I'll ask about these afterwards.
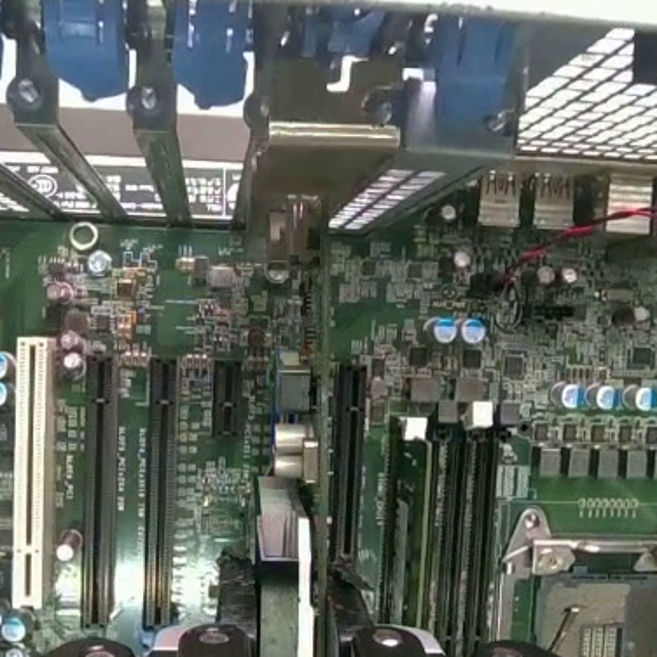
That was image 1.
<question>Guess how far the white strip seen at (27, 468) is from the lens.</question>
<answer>21.5 cm.</answer>
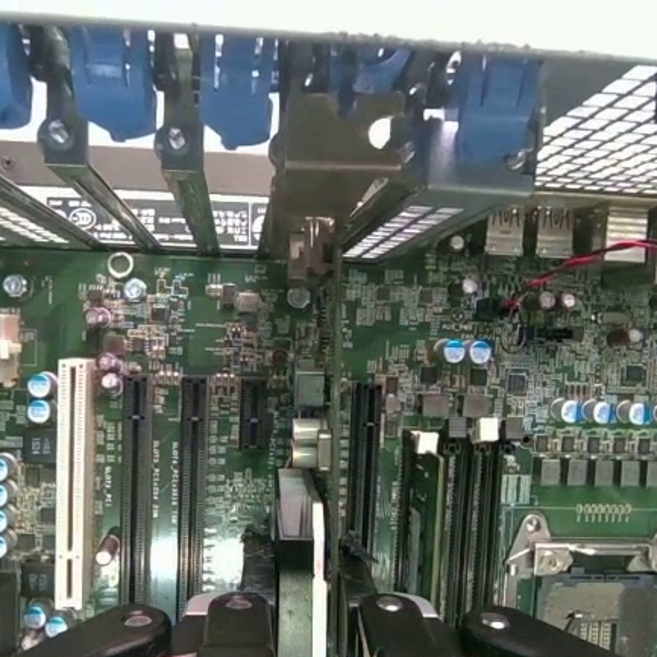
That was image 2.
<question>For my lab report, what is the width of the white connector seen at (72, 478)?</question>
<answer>1.2 cm.</answer>
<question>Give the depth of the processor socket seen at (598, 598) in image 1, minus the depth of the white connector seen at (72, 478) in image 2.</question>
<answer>3.7 cm.</answer>
